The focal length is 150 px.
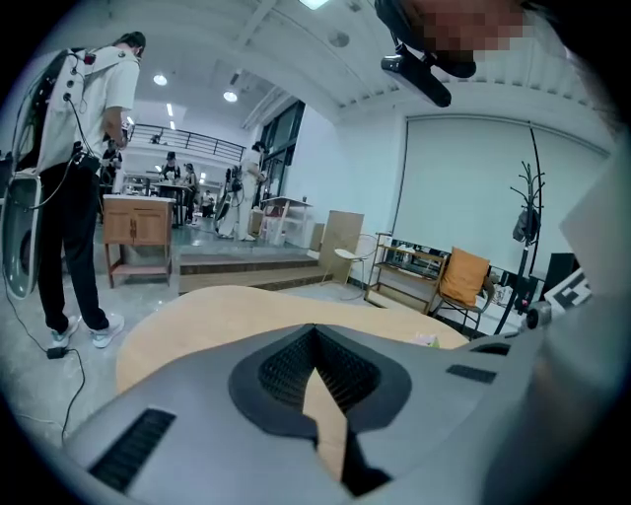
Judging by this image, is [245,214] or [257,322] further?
[245,214]

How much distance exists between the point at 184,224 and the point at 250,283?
2678 mm

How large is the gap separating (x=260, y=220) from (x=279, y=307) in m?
2.823

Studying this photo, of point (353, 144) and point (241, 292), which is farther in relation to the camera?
point (353, 144)

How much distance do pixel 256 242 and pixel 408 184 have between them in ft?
7.754

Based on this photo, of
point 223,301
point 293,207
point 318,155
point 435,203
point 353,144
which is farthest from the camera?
point 293,207

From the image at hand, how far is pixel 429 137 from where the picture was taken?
138.1cm

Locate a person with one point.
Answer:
(80,149)

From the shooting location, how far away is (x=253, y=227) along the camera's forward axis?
2923 mm

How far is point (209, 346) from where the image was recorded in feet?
0.803

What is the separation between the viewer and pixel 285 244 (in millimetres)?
2613

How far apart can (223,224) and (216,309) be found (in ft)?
7.068

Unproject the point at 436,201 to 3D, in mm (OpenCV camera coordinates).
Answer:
(1469, -627, 1439)

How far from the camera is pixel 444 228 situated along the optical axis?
1.387 meters

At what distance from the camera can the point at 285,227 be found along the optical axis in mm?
2471

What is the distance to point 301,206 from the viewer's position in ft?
8.982

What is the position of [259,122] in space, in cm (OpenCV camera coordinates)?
(-191.7, -468.8, 413.4)

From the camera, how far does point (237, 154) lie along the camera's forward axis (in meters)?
4.340
